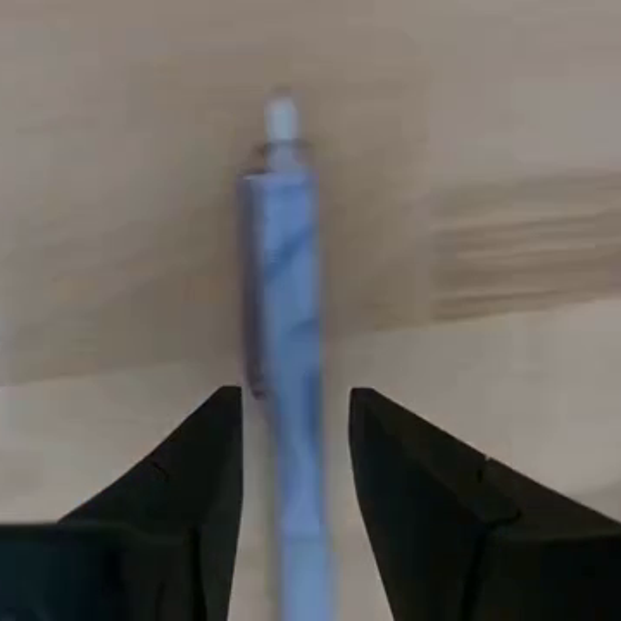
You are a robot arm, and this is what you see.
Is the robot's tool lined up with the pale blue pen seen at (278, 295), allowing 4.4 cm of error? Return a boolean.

True

